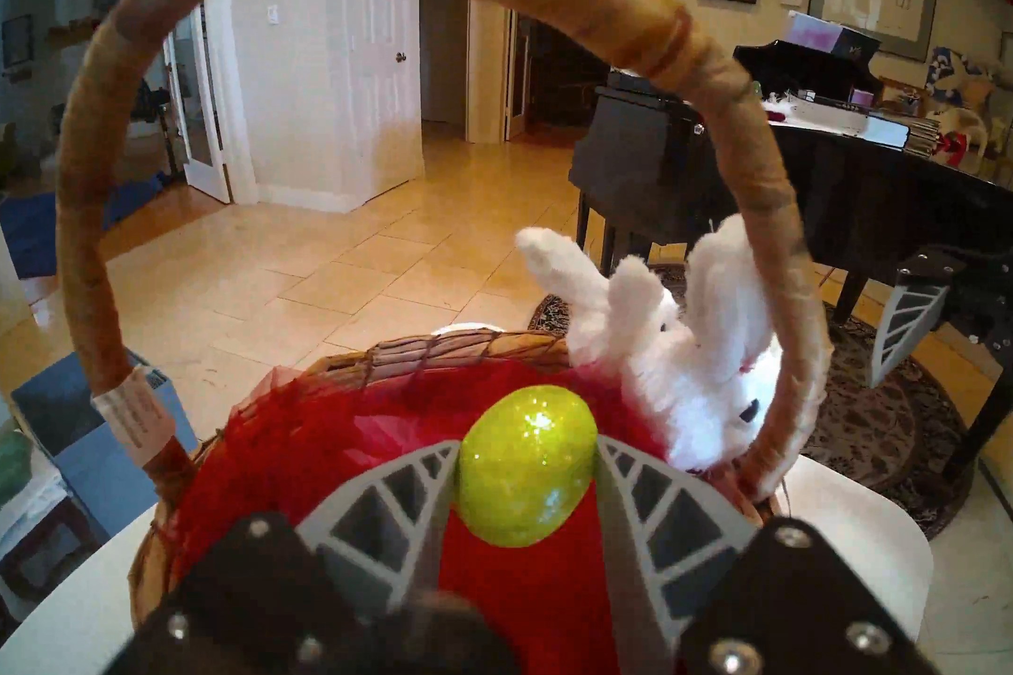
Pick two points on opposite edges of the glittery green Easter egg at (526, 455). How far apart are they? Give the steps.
Actual size ~ 4.2 cm
Endpoints: (520, 547), (532, 386)
Size in the image = sqrt((532 - 520)**2 + (547 - 386)**2) = 161 px
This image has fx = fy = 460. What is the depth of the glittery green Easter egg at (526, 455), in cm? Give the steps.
Depth = focal length * actual size / size in the image = 460 * 4.2 / 161 = 12.0 cm
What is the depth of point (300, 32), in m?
2.341
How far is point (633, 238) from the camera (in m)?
1.339
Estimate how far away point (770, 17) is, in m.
2.206
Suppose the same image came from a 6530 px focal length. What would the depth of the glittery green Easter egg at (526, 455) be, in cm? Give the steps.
Depth = focal length * actual size / size in the image = 6530 * 4.2 / 161 = 170.3 cm
